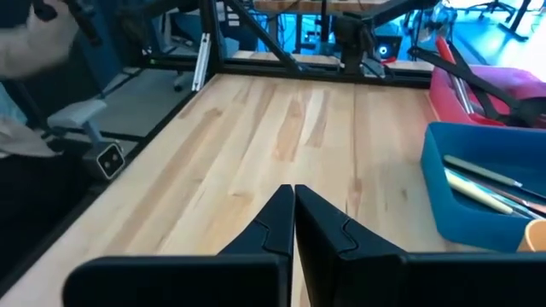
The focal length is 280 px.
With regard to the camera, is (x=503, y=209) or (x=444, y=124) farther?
(x=444, y=124)

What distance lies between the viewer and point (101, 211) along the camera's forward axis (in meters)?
0.392

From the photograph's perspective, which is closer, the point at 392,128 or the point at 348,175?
the point at 348,175

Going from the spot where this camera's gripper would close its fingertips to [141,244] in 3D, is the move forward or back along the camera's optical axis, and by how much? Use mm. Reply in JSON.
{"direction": "forward", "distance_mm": 240}

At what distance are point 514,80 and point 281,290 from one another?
0.790 meters

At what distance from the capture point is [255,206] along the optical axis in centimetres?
39.4

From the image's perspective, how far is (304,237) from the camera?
0.088 metres

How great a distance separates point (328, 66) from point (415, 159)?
38.0 centimetres

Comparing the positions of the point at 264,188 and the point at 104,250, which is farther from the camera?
the point at 264,188

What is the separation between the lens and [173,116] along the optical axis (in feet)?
1.967

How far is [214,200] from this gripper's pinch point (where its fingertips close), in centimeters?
31.5

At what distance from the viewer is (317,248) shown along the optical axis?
2.99 inches

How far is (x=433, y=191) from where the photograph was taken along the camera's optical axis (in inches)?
14.93

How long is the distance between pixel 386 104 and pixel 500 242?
37.2 centimetres

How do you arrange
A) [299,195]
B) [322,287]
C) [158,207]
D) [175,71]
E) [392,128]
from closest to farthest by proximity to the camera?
[322,287], [299,195], [158,207], [392,128], [175,71]

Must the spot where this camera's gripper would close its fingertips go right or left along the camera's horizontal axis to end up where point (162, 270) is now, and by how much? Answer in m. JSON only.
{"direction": "left", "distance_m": 0.024}

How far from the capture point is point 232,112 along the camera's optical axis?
60.6 cm

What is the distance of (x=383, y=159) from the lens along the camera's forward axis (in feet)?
1.540

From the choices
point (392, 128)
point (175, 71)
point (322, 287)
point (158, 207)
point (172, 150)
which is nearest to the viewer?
point (322, 287)

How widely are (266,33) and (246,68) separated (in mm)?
113

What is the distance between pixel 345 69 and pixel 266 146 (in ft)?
1.103

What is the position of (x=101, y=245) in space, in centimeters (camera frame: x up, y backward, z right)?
(-11.9, -34.9, -21.7)

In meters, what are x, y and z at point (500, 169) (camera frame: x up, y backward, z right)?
(-0.028, -0.434, 0.361)

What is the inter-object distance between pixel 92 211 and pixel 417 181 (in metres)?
0.483

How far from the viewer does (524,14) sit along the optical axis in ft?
11.466

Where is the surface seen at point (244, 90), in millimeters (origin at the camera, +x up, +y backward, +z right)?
(150, -690, -68)

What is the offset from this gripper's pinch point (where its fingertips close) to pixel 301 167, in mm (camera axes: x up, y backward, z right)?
(-8, -348, 38)
